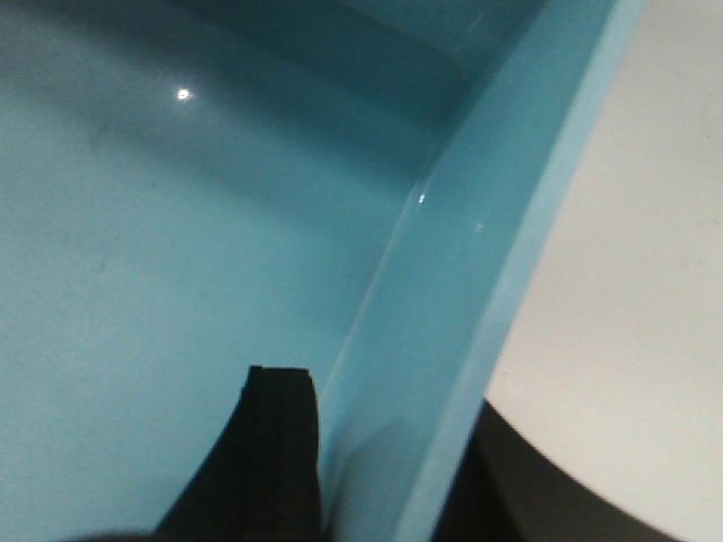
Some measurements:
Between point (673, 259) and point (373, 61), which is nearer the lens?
Point (373, 61)
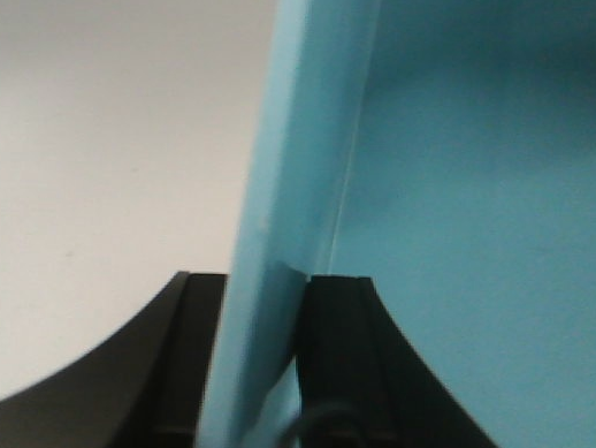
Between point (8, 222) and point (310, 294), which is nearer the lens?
Point (310, 294)
